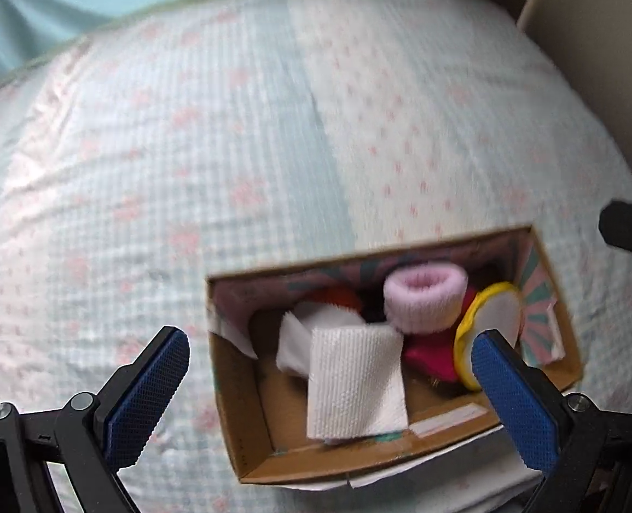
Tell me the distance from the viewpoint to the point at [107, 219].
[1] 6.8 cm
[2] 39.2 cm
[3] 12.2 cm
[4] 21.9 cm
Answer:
2
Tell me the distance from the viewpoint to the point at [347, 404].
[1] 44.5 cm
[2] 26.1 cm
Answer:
2
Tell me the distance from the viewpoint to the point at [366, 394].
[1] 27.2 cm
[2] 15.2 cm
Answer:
1
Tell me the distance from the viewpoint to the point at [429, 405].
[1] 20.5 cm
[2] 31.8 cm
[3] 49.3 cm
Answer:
2
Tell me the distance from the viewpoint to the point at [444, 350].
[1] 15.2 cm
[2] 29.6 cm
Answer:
2
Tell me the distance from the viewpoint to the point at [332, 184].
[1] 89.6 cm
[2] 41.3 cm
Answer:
2
